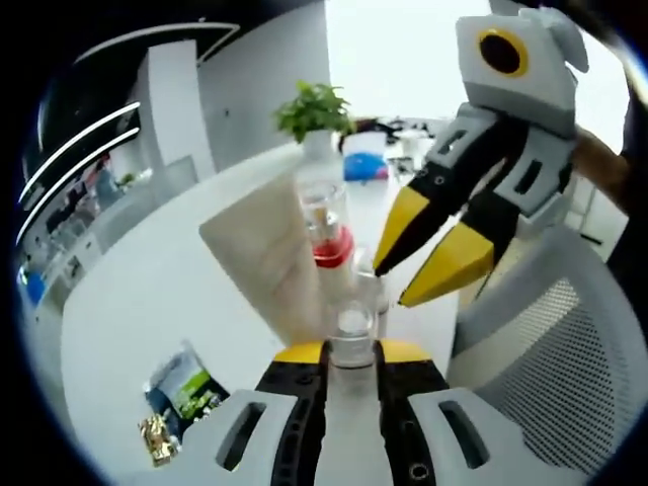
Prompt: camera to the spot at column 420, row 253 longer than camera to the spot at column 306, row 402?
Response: Yes

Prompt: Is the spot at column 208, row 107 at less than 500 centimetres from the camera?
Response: Yes

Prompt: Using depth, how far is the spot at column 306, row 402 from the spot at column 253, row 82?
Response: 302.5 centimetres

